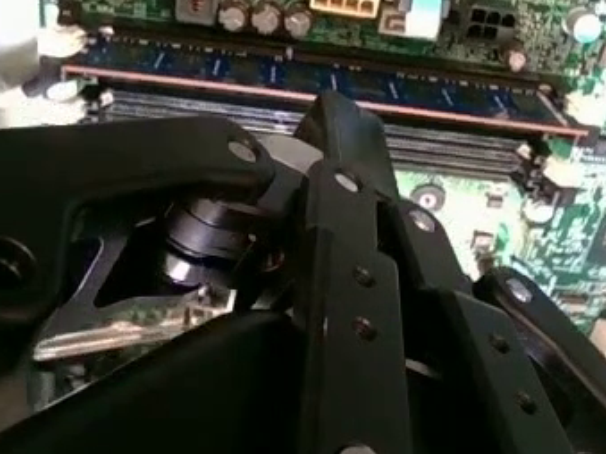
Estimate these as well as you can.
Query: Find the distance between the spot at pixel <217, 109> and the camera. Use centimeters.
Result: The depth of the spot at pixel <217, 109> is 20.8 centimeters.
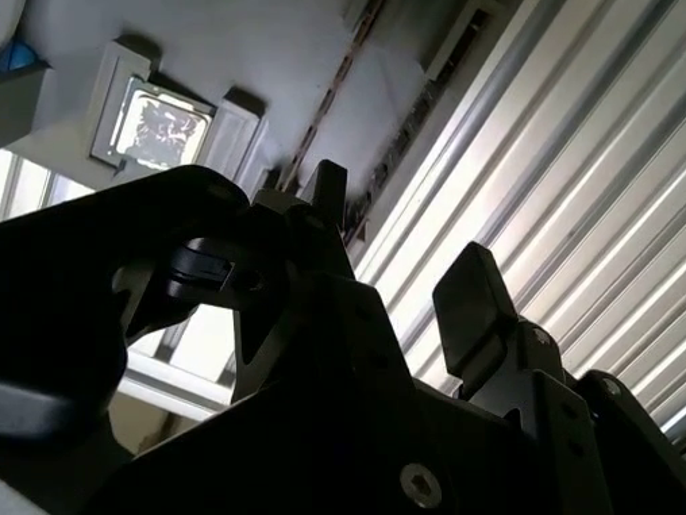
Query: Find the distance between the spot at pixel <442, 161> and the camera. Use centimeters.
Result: The depth of the spot at pixel <442, 161> is 24.5 centimeters.
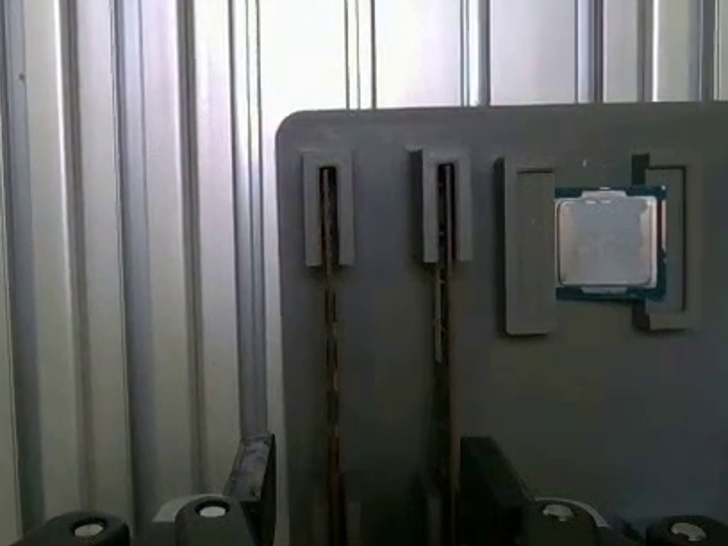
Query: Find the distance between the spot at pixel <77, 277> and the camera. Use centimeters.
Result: The depth of the spot at pixel <77, 277> is 23.5 centimeters.
